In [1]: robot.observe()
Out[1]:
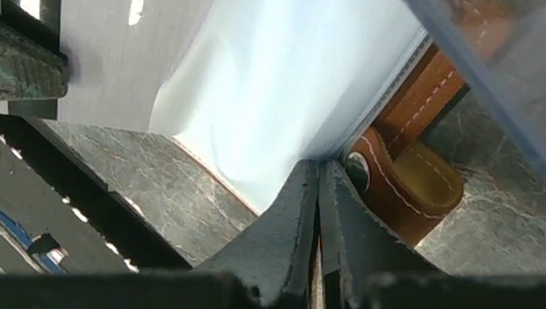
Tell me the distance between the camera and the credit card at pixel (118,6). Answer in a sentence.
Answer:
The depth of the credit card at pixel (118,6) is 0.139 m.
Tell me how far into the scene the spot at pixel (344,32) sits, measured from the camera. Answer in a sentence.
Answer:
The z-distance from the camera to the spot at pixel (344,32) is 0.119 m.
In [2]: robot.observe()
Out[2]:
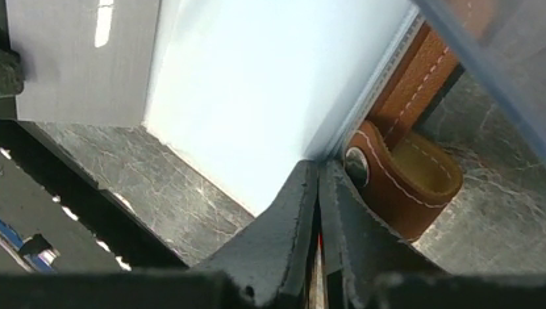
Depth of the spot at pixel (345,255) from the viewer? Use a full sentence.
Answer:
The distance from the camera to the spot at pixel (345,255) comes out to 0.085 m.
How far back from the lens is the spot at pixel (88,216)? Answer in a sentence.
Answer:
The camera sees the spot at pixel (88,216) at a depth of 0.257 m.
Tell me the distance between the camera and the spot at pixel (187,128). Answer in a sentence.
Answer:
Measured from the camera, the spot at pixel (187,128) is 0.169 m away.
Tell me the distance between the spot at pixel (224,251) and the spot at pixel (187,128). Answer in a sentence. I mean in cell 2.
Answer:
The distance from the spot at pixel (224,251) to the spot at pixel (187,128) is 0.084 m.
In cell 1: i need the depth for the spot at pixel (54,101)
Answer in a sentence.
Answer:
The spot at pixel (54,101) appears at a camera distance of 0.163 m.
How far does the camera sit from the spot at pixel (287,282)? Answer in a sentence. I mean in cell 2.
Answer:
The camera sees the spot at pixel (287,282) at a depth of 0.074 m.
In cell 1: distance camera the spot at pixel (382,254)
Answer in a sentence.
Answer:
The estimated depth of the spot at pixel (382,254) from the camera is 0.086 m.
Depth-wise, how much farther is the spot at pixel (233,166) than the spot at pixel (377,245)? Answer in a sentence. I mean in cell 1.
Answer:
Relative to the camera, the spot at pixel (233,166) is deeper than the spot at pixel (377,245) by 0.079 m.
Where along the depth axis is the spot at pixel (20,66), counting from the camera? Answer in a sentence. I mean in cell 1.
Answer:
The spot at pixel (20,66) has a depth from the camera of 0.143 m.
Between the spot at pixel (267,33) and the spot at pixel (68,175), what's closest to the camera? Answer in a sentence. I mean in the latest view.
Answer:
From the camera's viewpoint, the closer of the spot at pixel (267,33) and the spot at pixel (68,175) is the spot at pixel (267,33).
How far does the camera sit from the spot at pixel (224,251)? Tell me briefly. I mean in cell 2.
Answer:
The spot at pixel (224,251) sits 0.091 m from the camera.
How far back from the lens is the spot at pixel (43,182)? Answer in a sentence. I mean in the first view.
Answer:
Looking through the camera, the spot at pixel (43,182) is about 0.268 m away.
